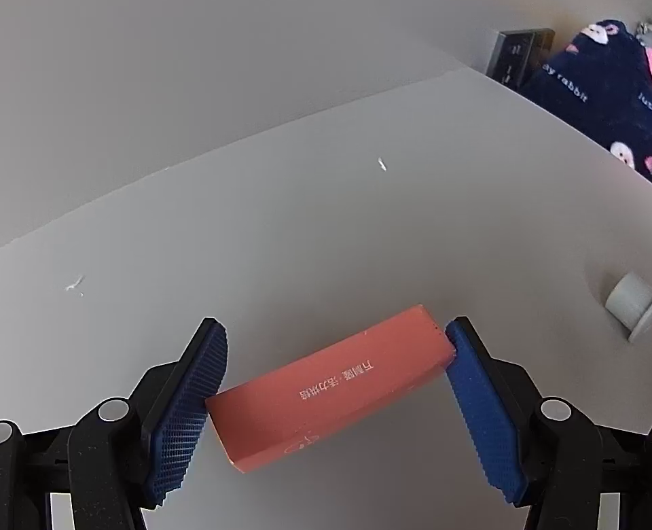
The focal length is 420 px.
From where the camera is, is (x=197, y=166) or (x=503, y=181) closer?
(x=197, y=166)

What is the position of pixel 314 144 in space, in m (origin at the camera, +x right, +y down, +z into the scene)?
(-0.007, -0.070, 0.238)

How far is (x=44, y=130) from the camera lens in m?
0.14

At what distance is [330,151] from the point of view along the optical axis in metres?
0.23

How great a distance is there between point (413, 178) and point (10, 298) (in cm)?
21.4

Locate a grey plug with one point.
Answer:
(635,306)

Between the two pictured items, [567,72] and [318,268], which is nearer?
[318,268]

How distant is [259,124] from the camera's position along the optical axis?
0.764 feet

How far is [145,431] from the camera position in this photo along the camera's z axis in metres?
0.07

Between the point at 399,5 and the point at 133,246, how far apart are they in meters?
0.22

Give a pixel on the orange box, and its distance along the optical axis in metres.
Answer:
(333, 388), 0.101 metres

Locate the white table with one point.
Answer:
(268, 221)

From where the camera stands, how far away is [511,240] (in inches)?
8.14

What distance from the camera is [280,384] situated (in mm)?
100

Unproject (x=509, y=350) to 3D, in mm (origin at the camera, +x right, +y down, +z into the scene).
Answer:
(77, 37, 162)

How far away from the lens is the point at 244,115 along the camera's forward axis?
22.0 centimetres

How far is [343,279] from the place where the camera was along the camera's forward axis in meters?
0.18

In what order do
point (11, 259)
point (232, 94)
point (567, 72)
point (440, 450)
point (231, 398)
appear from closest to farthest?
point (231, 398) < point (440, 450) < point (11, 259) < point (232, 94) < point (567, 72)

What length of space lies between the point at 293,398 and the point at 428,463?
0.207ft

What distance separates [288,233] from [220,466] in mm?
106
